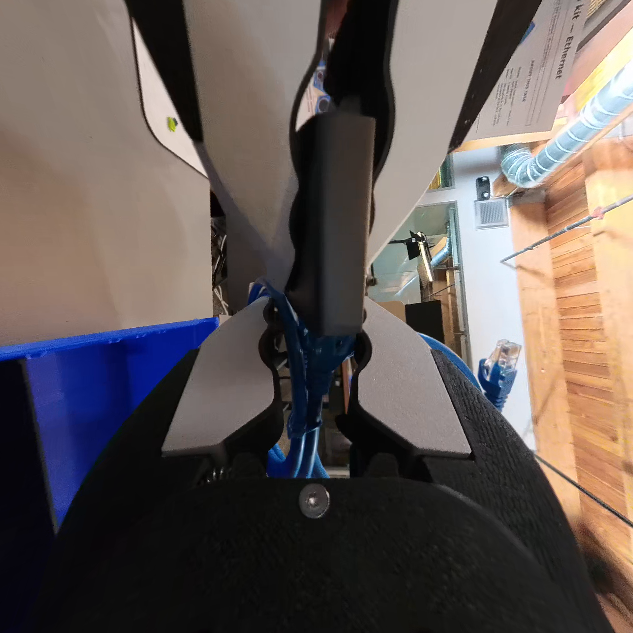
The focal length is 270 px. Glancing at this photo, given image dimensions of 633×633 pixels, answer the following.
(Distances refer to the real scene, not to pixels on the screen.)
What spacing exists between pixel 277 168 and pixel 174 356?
268 mm

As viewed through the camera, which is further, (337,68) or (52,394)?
(52,394)

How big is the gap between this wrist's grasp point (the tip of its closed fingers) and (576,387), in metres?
4.395

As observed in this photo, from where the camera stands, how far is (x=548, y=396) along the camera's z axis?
3.338 meters

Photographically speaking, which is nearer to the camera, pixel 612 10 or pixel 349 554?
pixel 349 554

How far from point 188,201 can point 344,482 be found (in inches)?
18.07

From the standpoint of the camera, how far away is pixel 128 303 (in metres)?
0.290

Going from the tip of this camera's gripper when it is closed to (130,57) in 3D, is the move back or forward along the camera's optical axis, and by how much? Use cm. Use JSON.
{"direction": "forward", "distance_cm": 16.9}

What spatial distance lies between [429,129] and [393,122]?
1.1 centimetres

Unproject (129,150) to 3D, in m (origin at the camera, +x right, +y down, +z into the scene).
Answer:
(-0.214, -0.190, 0.304)

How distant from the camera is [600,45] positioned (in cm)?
194.7

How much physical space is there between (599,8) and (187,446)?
75.1 cm

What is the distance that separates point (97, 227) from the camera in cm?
26.1

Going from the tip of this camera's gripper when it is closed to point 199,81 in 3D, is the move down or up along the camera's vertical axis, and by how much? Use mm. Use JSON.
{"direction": "up", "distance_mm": 41}

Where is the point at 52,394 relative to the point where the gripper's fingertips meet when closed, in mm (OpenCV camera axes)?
(-212, 71, 69)

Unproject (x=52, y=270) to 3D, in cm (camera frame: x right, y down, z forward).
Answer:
(-21.8, -3.8, 22.0)

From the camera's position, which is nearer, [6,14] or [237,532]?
[237,532]

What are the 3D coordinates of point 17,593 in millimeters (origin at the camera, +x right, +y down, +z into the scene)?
(-171, 158, 152)

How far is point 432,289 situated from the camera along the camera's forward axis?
434.8cm

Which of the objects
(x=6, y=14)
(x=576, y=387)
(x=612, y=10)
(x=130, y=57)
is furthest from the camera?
(x=576, y=387)

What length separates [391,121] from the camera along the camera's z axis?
0.228 ft

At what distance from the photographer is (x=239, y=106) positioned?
6.0 centimetres

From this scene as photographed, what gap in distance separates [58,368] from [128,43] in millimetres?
376

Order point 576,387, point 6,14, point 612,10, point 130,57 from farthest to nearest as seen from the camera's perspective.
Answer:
point 576,387 → point 612,10 → point 130,57 → point 6,14

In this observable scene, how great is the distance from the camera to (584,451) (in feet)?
10.188

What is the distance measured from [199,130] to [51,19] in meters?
0.341

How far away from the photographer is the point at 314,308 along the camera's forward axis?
0.080 metres
